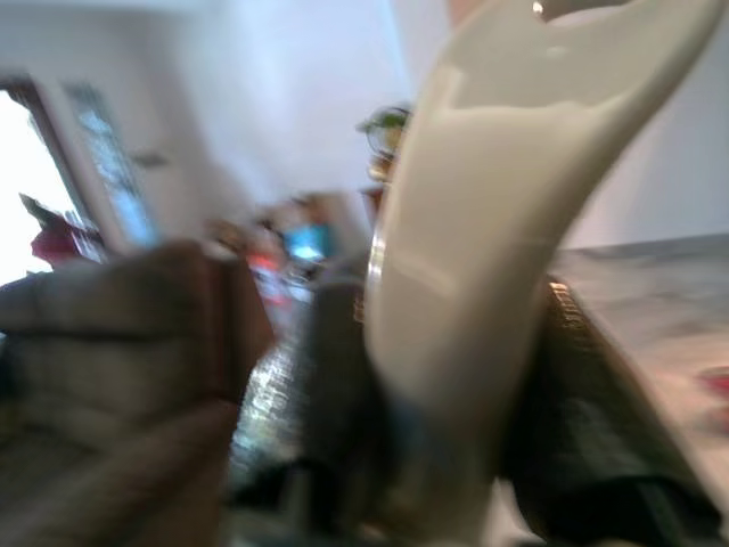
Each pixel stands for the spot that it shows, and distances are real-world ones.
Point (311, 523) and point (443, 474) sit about 1 in from each other.
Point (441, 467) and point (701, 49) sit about 3 in from each other.
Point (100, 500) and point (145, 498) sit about 3 in from each other.
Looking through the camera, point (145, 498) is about 36 in away.
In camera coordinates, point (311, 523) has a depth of 3 in.
